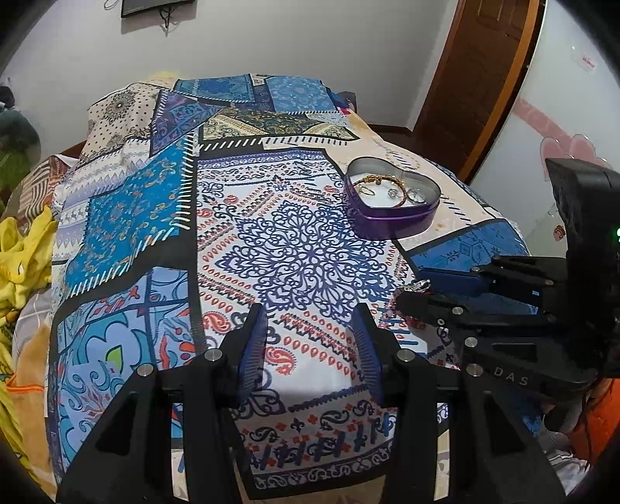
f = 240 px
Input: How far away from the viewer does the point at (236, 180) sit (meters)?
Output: 0.243 meters
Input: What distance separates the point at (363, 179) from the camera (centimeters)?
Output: 23.4 centimeters
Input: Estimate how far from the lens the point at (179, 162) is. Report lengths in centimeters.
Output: 23.5 centimeters
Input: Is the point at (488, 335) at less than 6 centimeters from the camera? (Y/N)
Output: N
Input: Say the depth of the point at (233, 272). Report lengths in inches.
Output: 6.2 inches
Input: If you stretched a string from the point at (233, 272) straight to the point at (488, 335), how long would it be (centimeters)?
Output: 16.1 centimeters
